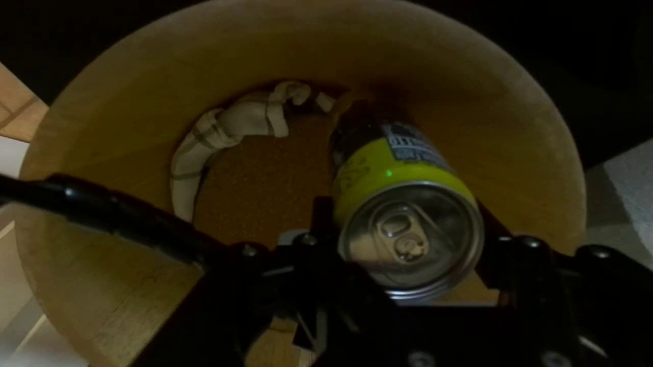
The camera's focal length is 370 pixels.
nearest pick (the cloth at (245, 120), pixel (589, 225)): The cloth at (245, 120).
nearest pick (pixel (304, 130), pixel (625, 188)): Pixel (304, 130).
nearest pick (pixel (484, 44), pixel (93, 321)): Pixel (484, 44).
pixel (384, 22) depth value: 15 cm.
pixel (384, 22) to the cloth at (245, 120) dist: 13 cm.
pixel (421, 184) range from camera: 13 cm.
